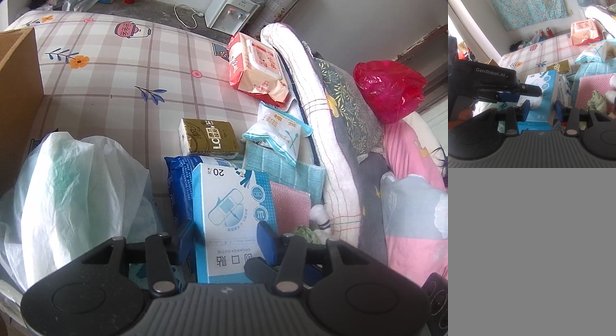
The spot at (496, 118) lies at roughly 8.4 cm from the camera.
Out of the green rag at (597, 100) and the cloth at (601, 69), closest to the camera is the green rag.
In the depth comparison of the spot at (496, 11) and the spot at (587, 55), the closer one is the spot at (587, 55).
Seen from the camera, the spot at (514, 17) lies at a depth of 158.5 cm.
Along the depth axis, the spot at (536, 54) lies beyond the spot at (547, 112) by 35.9 cm.
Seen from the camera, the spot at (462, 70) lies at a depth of 8.8 cm.
